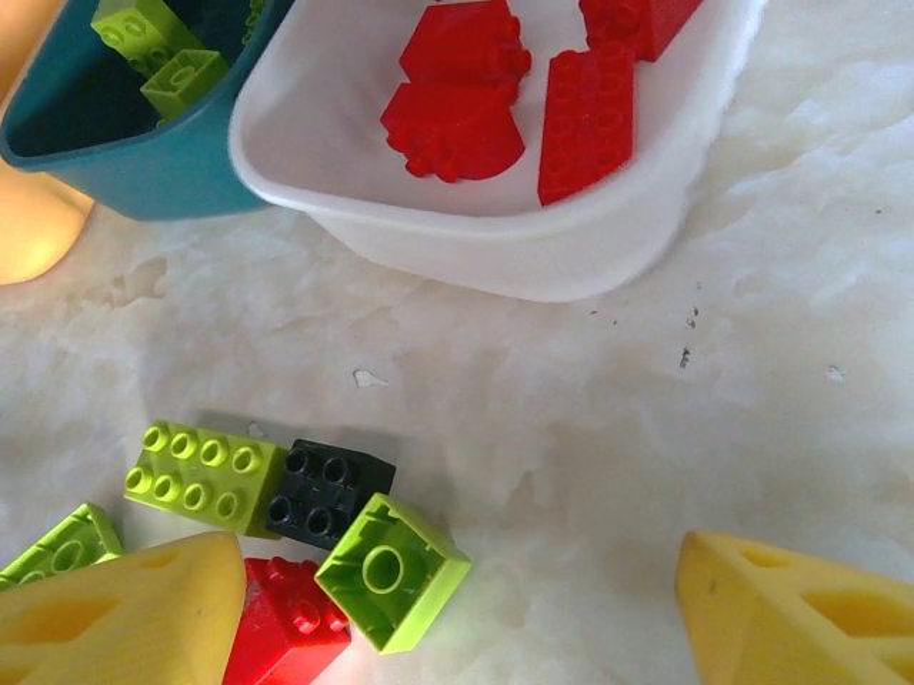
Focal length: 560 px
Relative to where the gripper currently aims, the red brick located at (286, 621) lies 5 centimeters to the left and 7 centimeters down.
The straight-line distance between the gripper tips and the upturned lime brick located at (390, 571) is 8 centimeters.
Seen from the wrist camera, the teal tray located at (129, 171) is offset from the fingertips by 14 centimeters to the left.
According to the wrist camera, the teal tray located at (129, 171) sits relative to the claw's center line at 4 centimeters up.
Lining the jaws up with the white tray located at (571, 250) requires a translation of 3 centimeters to the right and 3 centimeters up.
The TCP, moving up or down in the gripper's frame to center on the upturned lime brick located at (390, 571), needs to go 6 centimeters down.
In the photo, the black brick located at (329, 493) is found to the left of the gripper.
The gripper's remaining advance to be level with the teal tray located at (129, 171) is 18 centimeters.
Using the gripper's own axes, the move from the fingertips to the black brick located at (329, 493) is 4 centimeters to the left, 5 centimeters down and 7 centimeters forward.
